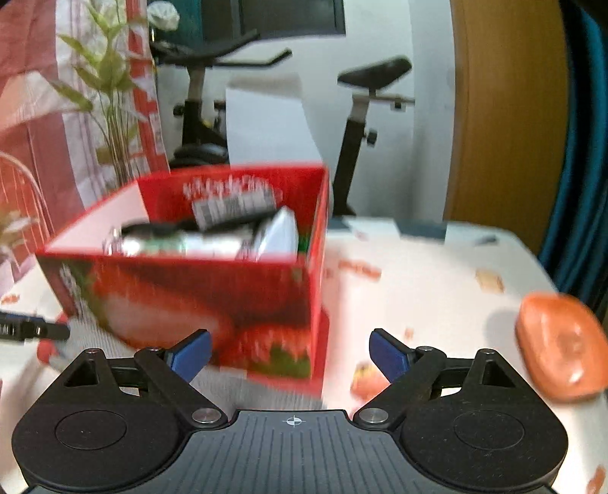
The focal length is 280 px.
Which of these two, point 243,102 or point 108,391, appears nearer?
point 108,391

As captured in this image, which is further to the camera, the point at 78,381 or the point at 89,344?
the point at 89,344

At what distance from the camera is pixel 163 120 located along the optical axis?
37.03 inches

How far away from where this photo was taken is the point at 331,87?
100.8 centimetres

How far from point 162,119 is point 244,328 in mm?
1077

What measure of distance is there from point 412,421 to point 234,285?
152mm

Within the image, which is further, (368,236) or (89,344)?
(368,236)

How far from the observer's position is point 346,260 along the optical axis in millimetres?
400

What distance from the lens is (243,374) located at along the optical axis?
0.25 meters

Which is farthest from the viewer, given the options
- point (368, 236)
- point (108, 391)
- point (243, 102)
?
point (243, 102)

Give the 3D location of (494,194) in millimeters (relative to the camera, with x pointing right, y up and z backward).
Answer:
(495, 173, -542)

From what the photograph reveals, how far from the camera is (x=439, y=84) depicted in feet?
2.02

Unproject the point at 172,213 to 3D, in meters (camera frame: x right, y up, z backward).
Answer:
(-0.191, 0.085, -0.427)

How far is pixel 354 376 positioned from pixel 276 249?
148mm

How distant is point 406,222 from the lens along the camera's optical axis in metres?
0.51

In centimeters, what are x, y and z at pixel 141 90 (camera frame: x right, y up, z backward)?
(-48.1, 57.0, -69.9)

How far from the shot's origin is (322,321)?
305 mm

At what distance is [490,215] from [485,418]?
2.337ft

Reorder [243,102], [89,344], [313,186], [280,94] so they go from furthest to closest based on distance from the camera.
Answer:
[280,94], [243,102], [313,186], [89,344]

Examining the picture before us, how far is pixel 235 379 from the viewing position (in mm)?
222

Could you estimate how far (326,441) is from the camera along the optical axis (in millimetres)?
49

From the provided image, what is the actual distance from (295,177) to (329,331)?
20.4 centimetres

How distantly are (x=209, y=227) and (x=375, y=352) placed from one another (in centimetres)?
26.1
